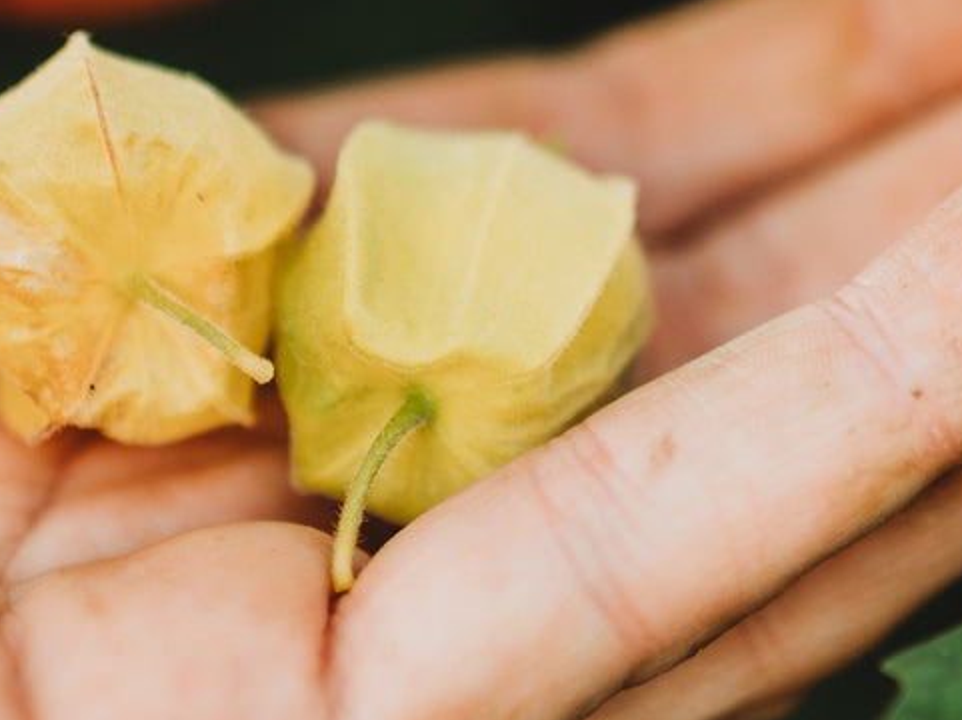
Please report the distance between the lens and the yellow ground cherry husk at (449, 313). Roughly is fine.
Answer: It's roughly 10 in from the lens.
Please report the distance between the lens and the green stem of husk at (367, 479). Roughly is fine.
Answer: It's roughly 10 in from the lens.
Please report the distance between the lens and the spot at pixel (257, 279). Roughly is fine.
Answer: It's roughly 11 in from the lens.
